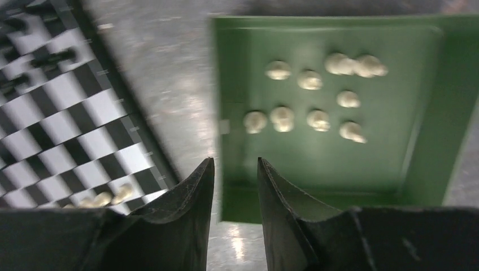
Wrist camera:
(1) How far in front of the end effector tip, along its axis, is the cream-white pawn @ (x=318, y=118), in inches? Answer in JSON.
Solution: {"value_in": 3.4}
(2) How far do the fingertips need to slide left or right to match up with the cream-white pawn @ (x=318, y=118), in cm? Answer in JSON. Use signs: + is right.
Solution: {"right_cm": 8.3}
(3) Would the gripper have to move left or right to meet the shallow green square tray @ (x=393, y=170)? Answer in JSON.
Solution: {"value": "right"}
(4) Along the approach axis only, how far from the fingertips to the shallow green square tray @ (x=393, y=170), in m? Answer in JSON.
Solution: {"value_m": 0.053}
